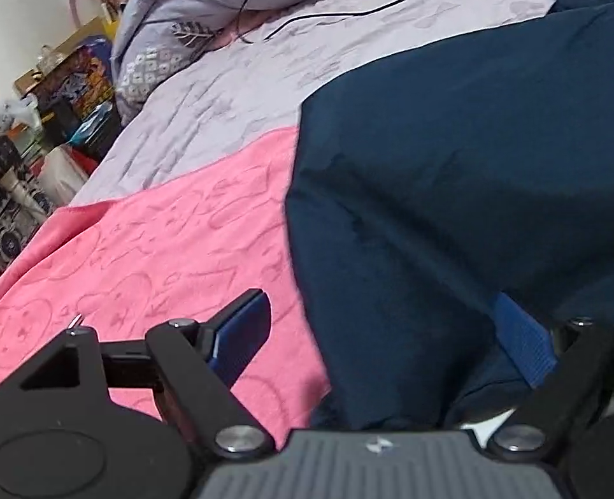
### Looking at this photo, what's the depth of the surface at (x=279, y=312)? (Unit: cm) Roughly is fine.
22 cm.

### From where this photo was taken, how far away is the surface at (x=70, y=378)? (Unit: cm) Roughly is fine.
9 cm.

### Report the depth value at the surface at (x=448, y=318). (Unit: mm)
145 mm.

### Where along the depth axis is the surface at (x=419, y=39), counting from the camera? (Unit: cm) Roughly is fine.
41 cm.

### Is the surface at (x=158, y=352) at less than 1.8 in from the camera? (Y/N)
N.

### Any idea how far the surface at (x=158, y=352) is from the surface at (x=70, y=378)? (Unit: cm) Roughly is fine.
2 cm.

